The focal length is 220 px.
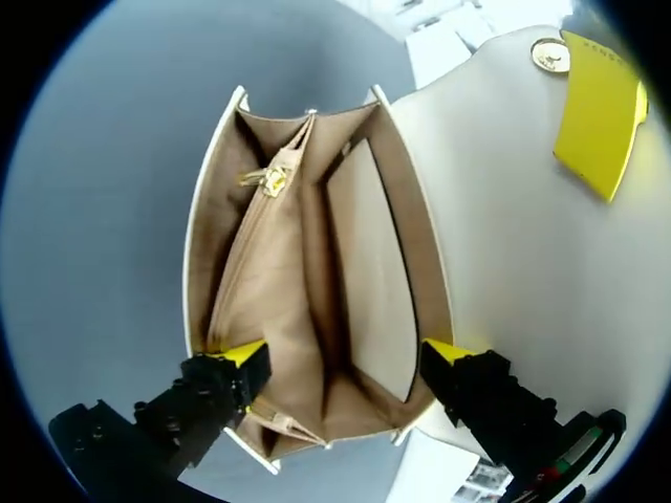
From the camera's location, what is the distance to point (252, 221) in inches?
3.48

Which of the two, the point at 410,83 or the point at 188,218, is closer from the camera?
the point at 188,218

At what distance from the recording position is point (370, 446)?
0.263 meters

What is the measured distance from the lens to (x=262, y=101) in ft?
0.539

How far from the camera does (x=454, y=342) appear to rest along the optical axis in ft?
0.294

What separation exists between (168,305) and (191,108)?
163 mm

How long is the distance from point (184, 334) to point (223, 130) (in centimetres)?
14.4

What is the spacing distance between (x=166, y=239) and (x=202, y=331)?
9.1 cm

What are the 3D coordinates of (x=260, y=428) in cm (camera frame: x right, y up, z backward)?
(-4.6, -9.1, -8.8)

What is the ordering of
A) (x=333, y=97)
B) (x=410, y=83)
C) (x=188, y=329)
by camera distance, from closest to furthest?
1. (x=188, y=329)
2. (x=333, y=97)
3. (x=410, y=83)

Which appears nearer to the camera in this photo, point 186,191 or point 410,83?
point 186,191

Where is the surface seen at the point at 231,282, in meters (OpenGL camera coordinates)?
(-0.049, -0.010, -0.086)

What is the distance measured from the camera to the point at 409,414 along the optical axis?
0.325 feet

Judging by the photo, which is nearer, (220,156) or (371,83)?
(220,156)

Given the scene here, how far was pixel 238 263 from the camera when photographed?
0.087 metres

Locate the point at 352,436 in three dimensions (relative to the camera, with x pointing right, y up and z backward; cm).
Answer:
(0.3, -9.9, -9.7)

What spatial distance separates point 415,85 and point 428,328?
1.657ft

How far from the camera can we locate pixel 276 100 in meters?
0.174

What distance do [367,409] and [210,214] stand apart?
0.138m

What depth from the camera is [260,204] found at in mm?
89

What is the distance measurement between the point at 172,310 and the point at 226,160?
0.118 meters

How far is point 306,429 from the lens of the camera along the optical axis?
0.091 metres

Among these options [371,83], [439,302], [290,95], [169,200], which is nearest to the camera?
[439,302]
